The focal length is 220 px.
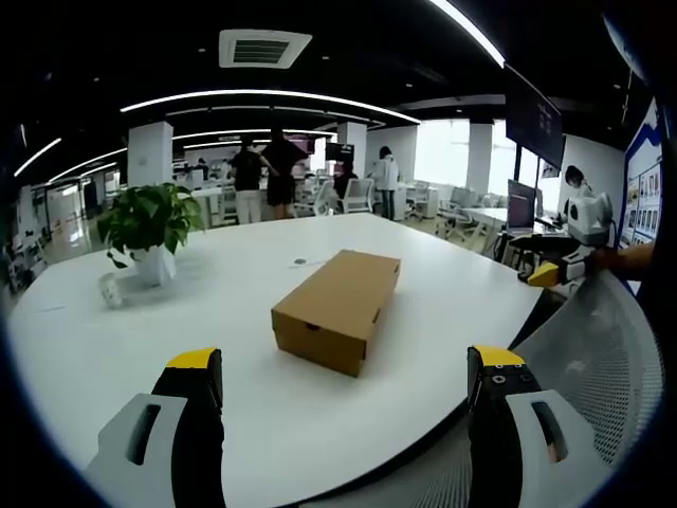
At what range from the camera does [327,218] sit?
1.303 meters

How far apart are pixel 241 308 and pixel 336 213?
305.5cm

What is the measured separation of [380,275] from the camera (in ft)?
1.474

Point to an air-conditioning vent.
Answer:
(262, 47)

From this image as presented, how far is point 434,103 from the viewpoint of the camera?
3970 mm

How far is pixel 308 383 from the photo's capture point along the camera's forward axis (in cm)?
29.6

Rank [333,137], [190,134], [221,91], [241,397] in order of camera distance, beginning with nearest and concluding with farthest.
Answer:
[241,397] → [221,91] → [190,134] → [333,137]

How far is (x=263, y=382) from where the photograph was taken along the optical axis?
287 mm

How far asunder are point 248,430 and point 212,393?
237mm

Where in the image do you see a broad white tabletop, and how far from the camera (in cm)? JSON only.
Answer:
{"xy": [253, 413], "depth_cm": 23.1}

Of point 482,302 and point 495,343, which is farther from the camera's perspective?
point 482,302

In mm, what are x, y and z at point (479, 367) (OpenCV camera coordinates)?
(61, 53, 78)

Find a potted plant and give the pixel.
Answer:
(148, 221)

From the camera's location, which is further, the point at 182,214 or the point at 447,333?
the point at 182,214

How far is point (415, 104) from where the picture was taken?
437.6 cm

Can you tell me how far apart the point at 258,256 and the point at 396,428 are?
66.8 centimetres

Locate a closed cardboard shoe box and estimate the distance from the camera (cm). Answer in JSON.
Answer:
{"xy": [339, 309], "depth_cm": 33.9}

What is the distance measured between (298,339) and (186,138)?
23.212 feet

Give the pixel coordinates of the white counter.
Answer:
[159, 349]

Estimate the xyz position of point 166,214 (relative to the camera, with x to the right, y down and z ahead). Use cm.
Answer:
(-48.0, -10.0, 45.2)

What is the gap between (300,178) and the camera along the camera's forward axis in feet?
11.689

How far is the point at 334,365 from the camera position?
0.319m
